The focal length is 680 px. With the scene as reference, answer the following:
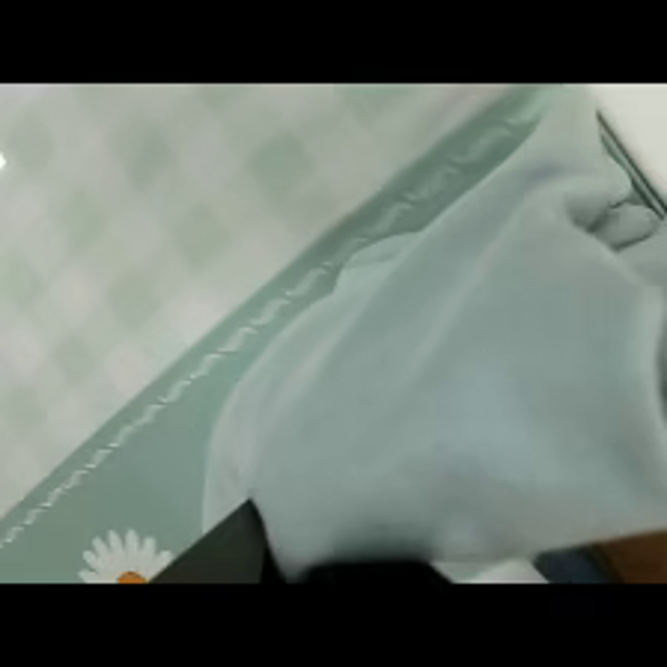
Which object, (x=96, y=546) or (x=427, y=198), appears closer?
(x=427, y=198)

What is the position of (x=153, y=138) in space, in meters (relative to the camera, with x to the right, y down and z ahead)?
(-0.107, -0.183, 0.538)

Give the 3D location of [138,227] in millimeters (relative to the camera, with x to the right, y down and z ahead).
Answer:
(-123, -117, 557)

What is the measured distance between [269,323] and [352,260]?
82 mm

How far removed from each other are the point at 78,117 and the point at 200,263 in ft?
0.52

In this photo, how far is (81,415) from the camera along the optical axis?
2.000 feet

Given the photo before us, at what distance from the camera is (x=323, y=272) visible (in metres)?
0.50

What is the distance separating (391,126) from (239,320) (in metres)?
0.18

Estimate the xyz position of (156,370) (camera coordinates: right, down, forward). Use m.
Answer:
(-0.112, 0.000, 0.571)

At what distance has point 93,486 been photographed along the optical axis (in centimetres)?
62.1

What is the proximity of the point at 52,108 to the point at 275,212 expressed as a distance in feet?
0.71

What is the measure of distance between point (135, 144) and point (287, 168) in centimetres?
13.6

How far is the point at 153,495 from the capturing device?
59.6 centimetres

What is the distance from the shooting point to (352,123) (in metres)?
0.47

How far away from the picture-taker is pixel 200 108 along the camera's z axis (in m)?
0.52

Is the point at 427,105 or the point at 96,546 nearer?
the point at 427,105

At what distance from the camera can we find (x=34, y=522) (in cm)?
65.8

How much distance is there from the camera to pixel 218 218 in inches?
20.67

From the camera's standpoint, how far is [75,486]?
63.0cm

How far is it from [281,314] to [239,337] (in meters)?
0.04
